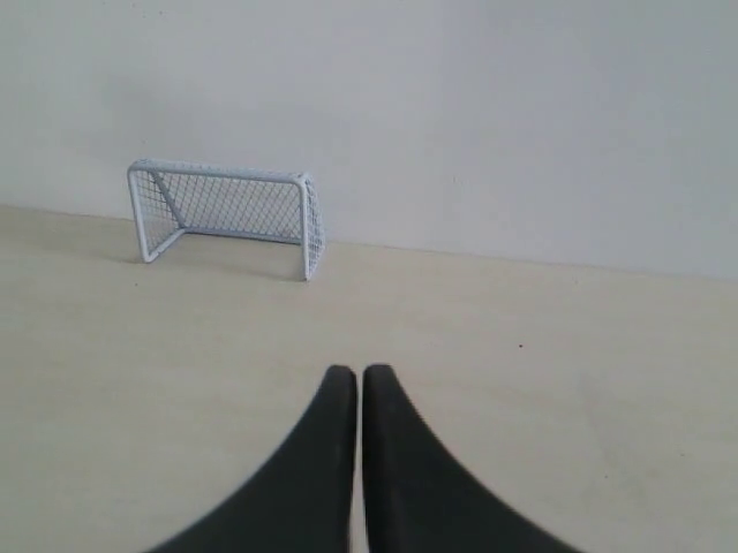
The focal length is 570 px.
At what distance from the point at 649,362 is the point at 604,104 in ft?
0.845

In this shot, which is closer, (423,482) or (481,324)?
(423,482)

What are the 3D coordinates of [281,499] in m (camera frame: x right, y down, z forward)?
(-0.010, 0.030, 0.069)

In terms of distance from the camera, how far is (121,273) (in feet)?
2.120

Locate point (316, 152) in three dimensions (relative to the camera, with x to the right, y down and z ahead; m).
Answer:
(-0.058, -0.117, 0.665)

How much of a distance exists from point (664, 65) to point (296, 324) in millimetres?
437

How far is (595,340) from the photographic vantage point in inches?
21.95

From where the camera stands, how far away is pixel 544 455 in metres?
0.432

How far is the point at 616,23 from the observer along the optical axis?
1.775 feet

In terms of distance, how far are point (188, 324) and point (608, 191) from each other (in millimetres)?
466

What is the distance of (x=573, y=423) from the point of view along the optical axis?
1.515 feet

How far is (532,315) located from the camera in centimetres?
59.2

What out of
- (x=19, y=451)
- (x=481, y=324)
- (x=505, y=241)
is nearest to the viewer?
(x=19, y=451)

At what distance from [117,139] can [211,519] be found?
724 mm

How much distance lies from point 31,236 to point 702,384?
0.758m

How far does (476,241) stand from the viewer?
0.687m

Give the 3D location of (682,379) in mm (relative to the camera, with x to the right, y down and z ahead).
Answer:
(280, 113, 510)

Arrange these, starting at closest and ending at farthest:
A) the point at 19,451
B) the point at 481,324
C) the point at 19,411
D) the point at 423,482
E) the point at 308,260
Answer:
the point at 423,482 < the point at 19,451 < the point at 19,411 < the point at 481,324 < the point at 308,260

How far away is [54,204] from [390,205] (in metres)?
0.459

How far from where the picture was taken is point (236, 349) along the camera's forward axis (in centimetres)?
53.3

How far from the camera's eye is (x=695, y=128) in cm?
57.6

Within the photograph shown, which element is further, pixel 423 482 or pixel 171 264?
pixel 171 264

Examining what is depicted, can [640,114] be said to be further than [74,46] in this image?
No
